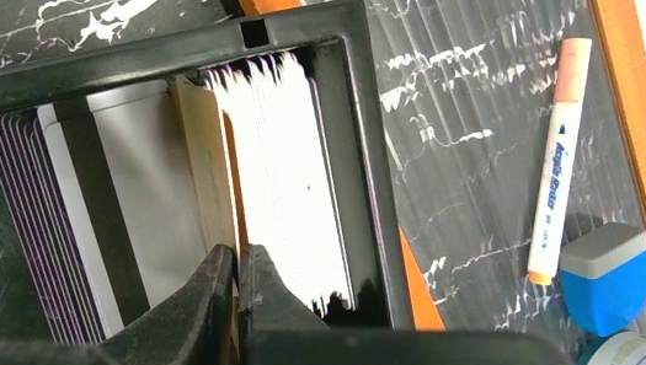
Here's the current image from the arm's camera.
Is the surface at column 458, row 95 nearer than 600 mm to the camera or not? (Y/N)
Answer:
Y
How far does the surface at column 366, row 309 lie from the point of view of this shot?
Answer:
191 mm
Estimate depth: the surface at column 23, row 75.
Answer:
115 mm
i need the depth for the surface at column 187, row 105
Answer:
177 mm
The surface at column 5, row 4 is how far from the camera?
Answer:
173 mm
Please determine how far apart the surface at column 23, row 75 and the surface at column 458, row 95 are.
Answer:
206 mm
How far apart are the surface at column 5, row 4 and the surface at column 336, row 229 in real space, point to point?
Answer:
139 mm
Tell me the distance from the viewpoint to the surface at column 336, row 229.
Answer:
186 mm
